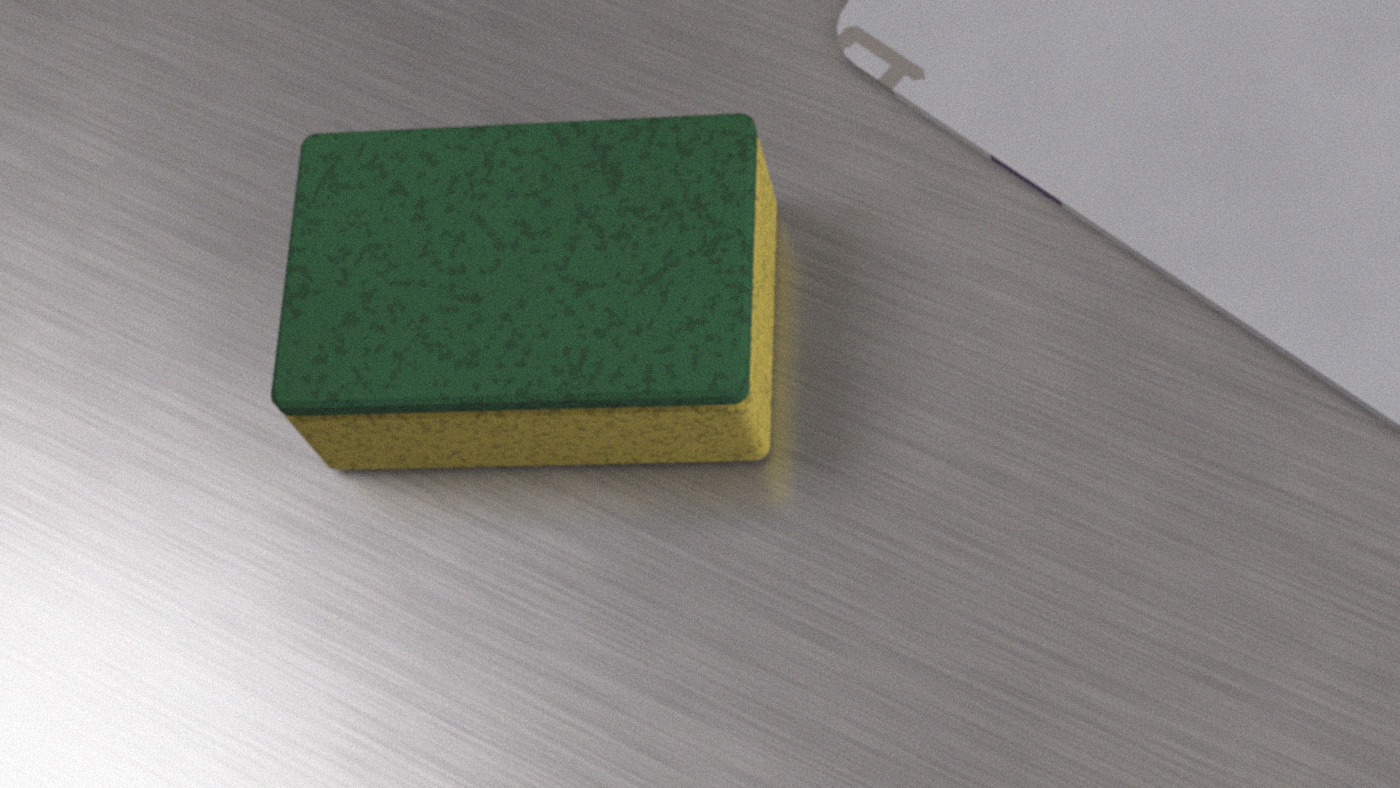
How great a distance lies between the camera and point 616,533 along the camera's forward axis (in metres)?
0.431

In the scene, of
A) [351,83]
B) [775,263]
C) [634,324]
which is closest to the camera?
[634,324]

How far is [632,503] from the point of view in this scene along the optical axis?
43.3 cm

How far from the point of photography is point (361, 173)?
0.431 metres

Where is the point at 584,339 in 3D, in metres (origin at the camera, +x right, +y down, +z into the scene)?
(-0.021, -0.010, 0.409)

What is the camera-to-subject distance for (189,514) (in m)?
0.447

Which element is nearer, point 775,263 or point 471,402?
point 471,402

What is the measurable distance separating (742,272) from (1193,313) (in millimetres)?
90

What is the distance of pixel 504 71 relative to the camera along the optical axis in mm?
476

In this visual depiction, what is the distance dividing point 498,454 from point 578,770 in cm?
6.3

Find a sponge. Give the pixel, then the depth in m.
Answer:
(531, 294), 0.414 m

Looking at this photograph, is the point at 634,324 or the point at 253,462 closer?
the point at 634,324

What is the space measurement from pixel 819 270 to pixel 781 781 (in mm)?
103

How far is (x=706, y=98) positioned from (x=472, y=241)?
7.1 cm

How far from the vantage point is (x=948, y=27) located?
0.460 metres

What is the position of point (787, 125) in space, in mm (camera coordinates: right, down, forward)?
(18, -55, 460)

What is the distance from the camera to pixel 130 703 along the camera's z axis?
1.422 feet

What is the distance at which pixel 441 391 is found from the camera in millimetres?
410
